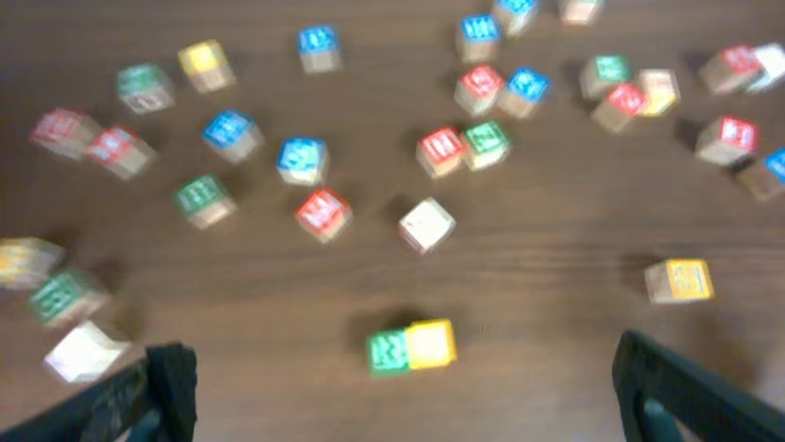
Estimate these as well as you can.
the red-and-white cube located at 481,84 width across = 0.046 metres
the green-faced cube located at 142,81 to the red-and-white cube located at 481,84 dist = 0.335 metres
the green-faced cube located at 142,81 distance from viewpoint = 0.391 metres
